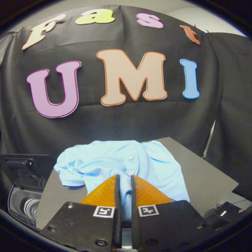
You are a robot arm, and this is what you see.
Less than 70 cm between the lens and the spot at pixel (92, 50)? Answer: Yes.
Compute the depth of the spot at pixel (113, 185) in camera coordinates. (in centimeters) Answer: The depth is 10.5 cm.
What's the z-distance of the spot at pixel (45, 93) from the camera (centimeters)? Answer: 42.9 cm, roughly.
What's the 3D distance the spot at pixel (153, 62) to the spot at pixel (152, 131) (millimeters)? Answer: About 411 mm apart.
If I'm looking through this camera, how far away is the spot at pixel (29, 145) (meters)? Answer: Around 0.479 m.
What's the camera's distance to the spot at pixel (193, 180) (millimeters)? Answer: Depth: 182 mm.
